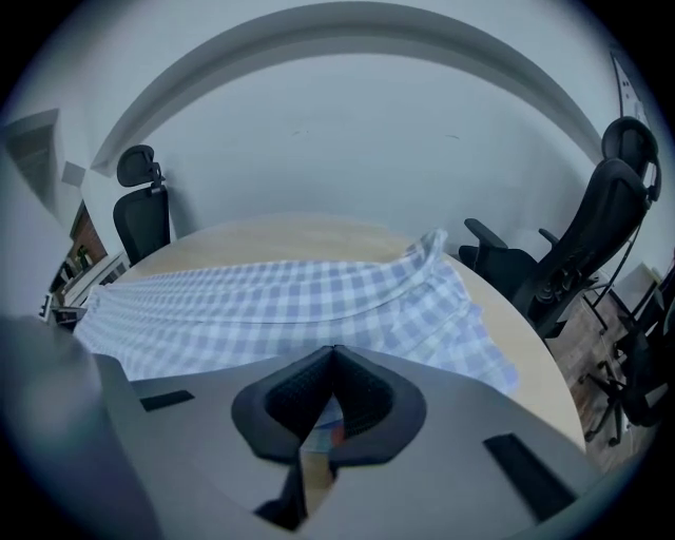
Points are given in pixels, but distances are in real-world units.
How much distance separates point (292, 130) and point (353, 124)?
0.248 meters

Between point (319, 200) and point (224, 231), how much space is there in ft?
1.458

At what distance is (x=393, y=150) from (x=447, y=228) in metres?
0.499

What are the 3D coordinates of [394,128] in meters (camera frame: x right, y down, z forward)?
(0.246, -0.566, 0.505)

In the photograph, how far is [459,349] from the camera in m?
0.094

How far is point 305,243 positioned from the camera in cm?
25.7

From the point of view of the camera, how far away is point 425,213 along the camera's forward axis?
0.714 meters

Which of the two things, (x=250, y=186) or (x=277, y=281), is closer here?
(x=277, y=281)

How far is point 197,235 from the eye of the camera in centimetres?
40.7

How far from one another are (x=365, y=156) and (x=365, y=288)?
651 mm

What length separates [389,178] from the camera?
631 mm

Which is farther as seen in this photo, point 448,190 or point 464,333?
point 448,190

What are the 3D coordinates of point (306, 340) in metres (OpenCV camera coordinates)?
(-0.024, 0.062, 0.128)

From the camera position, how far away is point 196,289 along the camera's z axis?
185 millimetres

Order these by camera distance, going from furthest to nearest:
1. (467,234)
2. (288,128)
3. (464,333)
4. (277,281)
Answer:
(467,234)
(288,128)
(277,281)
(464,333)

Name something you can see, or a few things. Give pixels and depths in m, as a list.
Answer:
- pants (294, 296): 0.159 m

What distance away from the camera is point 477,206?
66.1 centimetres

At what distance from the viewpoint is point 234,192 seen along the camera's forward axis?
66.5 cm
